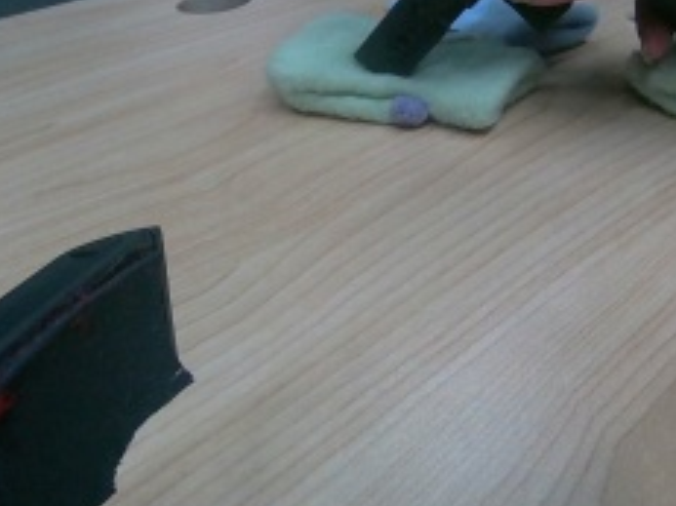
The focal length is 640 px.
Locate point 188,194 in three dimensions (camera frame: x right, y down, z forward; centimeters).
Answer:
(-5.5, -2.2, 24.6)

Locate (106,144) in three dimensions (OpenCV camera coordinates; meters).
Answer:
(-0.098, -0.047, 0.285)

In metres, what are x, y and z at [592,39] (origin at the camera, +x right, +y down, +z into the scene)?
(0.136, -0.115, 0.323)

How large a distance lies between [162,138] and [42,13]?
0.768ft

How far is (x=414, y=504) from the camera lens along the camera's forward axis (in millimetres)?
137

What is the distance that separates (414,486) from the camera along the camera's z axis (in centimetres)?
14.0

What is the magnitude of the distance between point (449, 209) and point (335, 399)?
0.285 feet

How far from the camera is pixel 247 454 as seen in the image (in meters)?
0.152

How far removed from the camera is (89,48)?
38.5 centimetres

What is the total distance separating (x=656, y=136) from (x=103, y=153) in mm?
228

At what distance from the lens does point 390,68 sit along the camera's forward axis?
267 mm

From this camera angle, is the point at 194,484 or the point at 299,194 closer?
the point at 194,484

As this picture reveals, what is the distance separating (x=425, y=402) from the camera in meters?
0.157

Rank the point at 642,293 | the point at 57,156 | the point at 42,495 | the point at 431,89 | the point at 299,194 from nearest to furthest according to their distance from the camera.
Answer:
the point at 42,495 < the point at 642,293 < the point at 299,194 < the point at 431,89 < the point at 57,156

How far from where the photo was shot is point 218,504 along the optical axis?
0.144 meters

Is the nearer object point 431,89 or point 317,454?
point 317,454

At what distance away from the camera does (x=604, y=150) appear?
23.7cm

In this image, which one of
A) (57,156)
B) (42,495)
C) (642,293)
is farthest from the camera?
(57,156)

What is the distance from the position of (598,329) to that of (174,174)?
0.561ft

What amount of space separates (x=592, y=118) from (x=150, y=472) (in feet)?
0.699

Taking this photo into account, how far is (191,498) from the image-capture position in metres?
0.146

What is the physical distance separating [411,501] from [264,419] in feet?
0.138

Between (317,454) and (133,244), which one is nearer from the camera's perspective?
(133,244)
